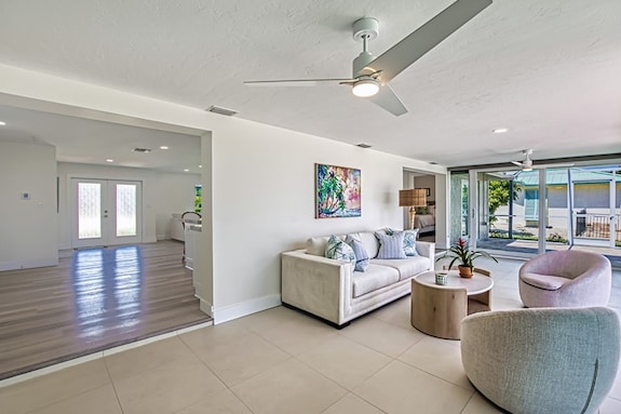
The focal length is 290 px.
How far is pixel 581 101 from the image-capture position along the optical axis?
303cm

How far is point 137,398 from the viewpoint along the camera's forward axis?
2.07 metres

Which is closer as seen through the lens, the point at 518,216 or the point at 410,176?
the point at 518,216

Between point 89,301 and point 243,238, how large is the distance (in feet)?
7.53

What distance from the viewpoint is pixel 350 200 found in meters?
5.06

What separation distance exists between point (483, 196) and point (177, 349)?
27.0ft

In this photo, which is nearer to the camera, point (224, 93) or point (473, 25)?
point (473, 25)

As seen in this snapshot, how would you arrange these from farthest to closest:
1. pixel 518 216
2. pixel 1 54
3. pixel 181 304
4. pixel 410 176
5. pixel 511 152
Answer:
pixel 410 176 → pixel 518 216 → pixel 511 152 → pixel 181 304 → pixel 1 54

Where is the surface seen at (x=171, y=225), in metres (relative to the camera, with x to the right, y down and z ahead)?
(-4.76, 0.64, 10.01)

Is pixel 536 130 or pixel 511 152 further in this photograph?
pixel 511 152

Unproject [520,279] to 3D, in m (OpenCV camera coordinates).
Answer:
(2.74, 0.95, 3.81)

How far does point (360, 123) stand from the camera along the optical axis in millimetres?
3837

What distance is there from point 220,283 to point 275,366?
51.1 inches

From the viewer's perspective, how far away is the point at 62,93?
2463 mm

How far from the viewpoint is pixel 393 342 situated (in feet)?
9.54

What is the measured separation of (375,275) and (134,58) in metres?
3.18

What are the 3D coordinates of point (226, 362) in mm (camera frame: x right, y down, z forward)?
(-738, 1363, 2542)

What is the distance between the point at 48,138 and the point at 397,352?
6.48 m

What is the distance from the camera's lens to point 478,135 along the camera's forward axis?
4544mm

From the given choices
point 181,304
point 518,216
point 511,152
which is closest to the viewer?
point 181,304

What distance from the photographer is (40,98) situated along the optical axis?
2.38 m

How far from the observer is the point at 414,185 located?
34.2 feet

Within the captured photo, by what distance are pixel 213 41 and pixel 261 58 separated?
35 cm
